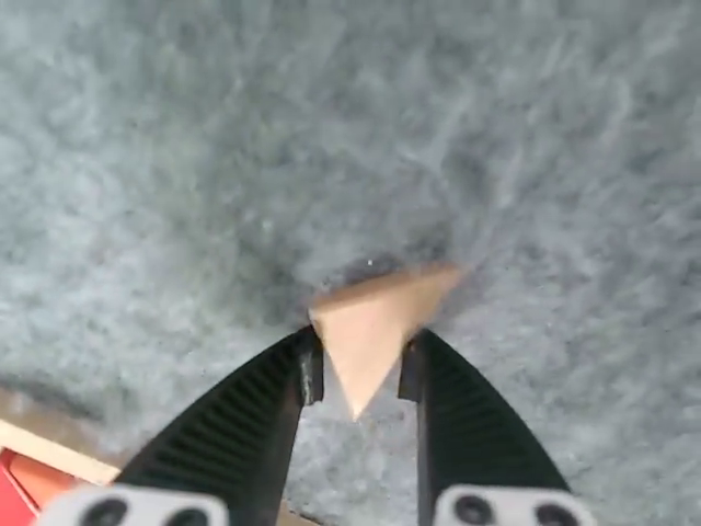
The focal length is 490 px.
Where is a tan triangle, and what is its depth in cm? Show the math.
Position in the image: (378, 311)
Edges: (336, 291), (406, 343)
Size in pixels = sqrt((406 - 336)^2 + (343 - 291)^2) = 87 px
True size: about 2.0 cm
Depth = focal length * true size / size in pixels = 490 * 2.0 / 87 = 11.3 cm
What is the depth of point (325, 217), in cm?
10.9
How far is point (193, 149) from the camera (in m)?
0.103
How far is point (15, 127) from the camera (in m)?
0.101
